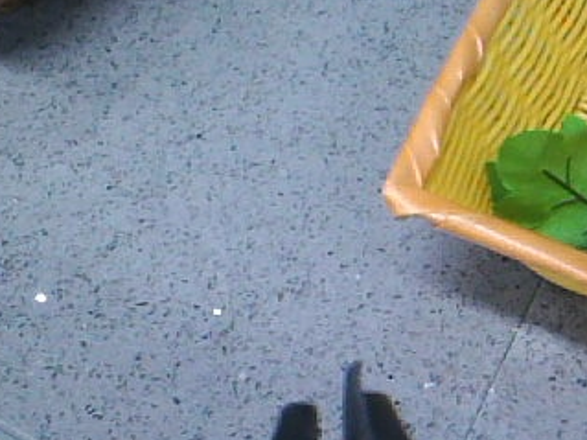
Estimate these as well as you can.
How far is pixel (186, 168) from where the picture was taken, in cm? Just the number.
40.4
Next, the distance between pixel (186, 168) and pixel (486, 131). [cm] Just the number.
13.5
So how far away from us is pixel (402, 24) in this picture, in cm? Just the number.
44.0
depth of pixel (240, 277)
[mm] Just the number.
370
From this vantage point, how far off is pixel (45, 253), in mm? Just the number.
386
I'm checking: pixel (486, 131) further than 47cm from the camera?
no
